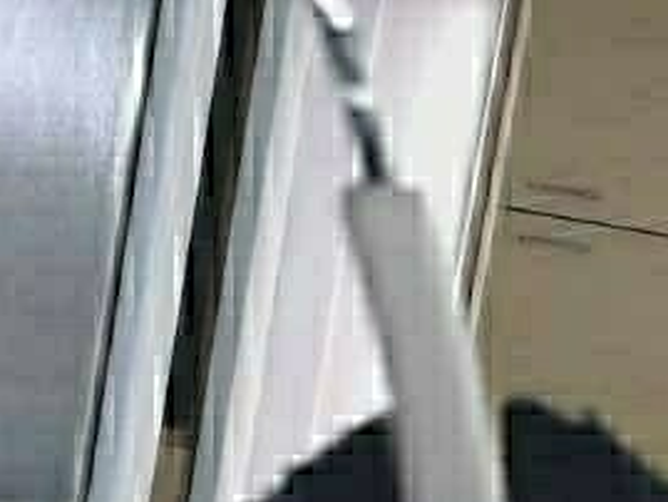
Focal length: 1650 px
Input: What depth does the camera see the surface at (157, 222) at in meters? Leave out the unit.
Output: 0.73
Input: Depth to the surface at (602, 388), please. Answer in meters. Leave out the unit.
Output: 2.28
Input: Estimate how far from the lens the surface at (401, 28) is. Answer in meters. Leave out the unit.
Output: 2.47
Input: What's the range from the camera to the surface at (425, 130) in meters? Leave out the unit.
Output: 2.47
